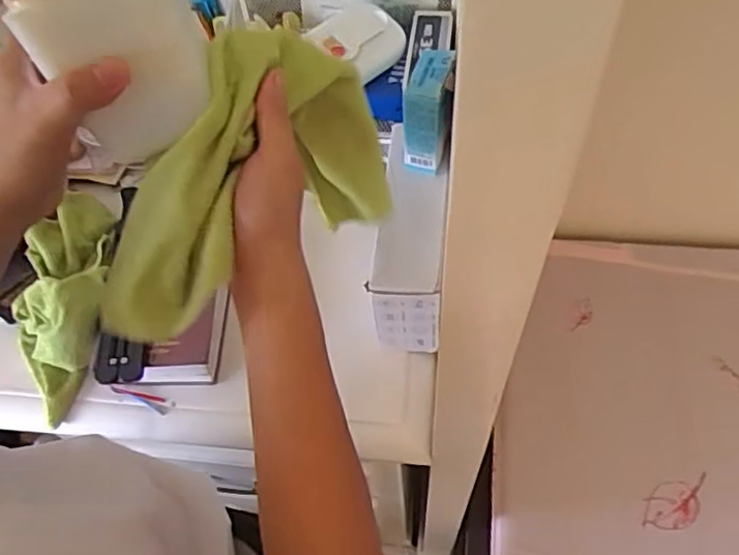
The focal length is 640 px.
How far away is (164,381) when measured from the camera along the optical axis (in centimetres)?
66.2

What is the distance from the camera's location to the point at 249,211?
35.4 centimetres

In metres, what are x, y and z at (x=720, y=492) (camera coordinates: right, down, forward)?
(0.471, 0.288, 0.854)

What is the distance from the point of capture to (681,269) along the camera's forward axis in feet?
3.316

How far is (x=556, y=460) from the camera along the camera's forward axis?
3.014ft

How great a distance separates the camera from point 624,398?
93.6cm

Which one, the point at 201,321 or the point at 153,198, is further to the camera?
the point at 201,321

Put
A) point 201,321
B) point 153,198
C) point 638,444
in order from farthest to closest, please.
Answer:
point 638,444, point 201,321, point 153,198

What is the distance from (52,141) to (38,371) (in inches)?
16.89

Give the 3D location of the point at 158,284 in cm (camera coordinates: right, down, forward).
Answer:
(-12.0, 0.4, 36.5)

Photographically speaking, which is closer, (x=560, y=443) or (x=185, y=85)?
(x=185, y=85)

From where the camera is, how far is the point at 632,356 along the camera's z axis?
3.140 feet

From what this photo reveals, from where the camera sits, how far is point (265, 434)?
373 millimetres

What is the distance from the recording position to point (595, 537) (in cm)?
84.0

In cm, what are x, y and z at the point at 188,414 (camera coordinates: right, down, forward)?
(-18.5, 14.0, 65.3)

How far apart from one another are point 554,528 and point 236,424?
476 mm

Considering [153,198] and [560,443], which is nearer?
[153,198]

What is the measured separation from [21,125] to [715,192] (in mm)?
1007

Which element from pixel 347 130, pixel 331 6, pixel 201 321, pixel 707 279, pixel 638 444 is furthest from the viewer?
pixel 707 279

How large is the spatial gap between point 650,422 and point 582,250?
0.952ft

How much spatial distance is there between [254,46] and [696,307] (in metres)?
0.849

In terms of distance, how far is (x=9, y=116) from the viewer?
0.335m
